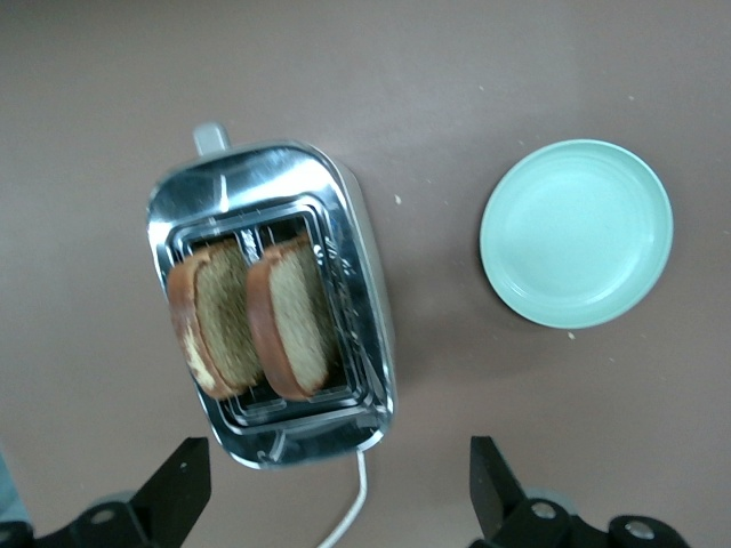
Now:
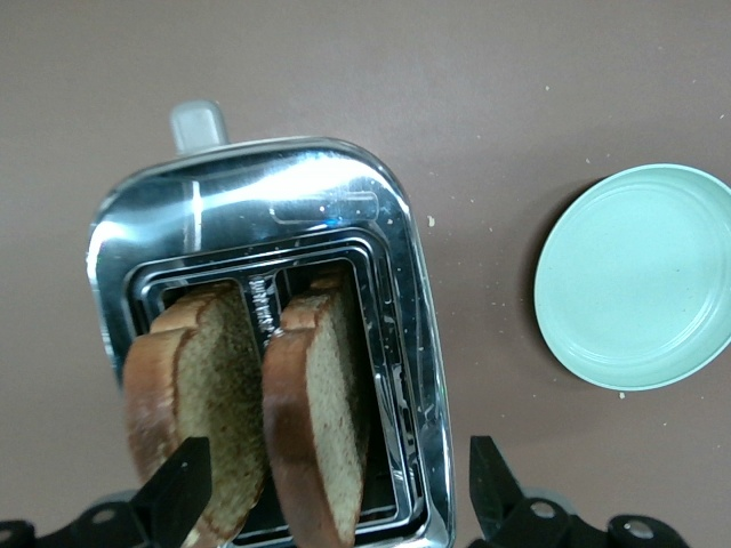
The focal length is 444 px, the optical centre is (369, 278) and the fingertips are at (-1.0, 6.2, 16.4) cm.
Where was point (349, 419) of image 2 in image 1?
[313, 325]
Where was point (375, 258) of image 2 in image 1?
[319, 214]
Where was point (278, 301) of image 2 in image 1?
[260, 246]
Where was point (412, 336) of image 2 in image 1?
[347, 263]
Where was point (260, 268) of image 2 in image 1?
[249, 225]
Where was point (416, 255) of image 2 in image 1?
[345, 210]
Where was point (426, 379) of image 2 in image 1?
[359, 292]
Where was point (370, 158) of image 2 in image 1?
[310, 149]
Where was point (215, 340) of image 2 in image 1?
[223, 272]
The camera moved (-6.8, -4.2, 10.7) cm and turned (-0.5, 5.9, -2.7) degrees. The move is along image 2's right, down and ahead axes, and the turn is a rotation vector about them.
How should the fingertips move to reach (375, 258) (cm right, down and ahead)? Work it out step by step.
In image 1: (319, 214)
Lens distortion: small
Without the rotation = (319, 214) rotated by (0.5, -5.9, 2.7) degrees = (275, 206)
Parallax in x = 275 − 375 = -100 px
Pixels from centre = 275 − 369 = -94 px
Depth = (focal length × move right − pixels from centre × move ahead) ÷ parallax = (444 × (-6.8) − (-94) × 10.7) ÷ (-100) = (-3019.2 − (-1005.8)) ÷ (-100) = -2013.4 ÷ (-100) = 20.1 cm
Right of the camera = (x − centre x) × depth ÷ focal length = (375 − 369) × 20.1 ÷ 444 = 0.3 cm
Down from the camera = (y − centre y) × depth ÷ focal length = (258 − 278) × 20.1 ÷ 444 = -0.9 cm
Offset = (right, down, depth) − fingertips = (0.3, -0.9, 20.1) − (-1.0, 6.2, 16.4) = (1.3, -7.1, 3.7) cm
Between the fingers? no
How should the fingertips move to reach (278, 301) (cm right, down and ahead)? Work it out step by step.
In image 1: (260, 246)
Lens distortion: small
Without the rotation = (260, 246) rotated by (0.5, -5.9, 2.7) degrees = (212, 235)
Parallax in x = 212 − 278 = -66 px
Pixels from centre = 212 − 369 = -157 px
Depth = (focal length × move right − pixels from centre × move ahead) ÷ parallax = (444 × (-6.8) − (-157) × 10.7) ÷ (-66) = (-3019.2 − (-1679.9)) ÷ (-66) = -1339.3 ÷ (-66) = 20.3 cm
Right of the camera = (x − centre x) × depth ÷ focal length = (278 − 369) × 20.3 ÷ 444 = -4.2 cm
Down from the camera = (y − centre y) × depth ÷ focal length = (301 − 278) × 20.3 ÷ 444 = 1.1 cm
Offset = (right, down, depth) − fingertips = (-4.2, 1.1, 20.3) − (-1.0, 6.2, 16.4) = (-3.2, -5.1, 3.9) cm
Between the fingers? no
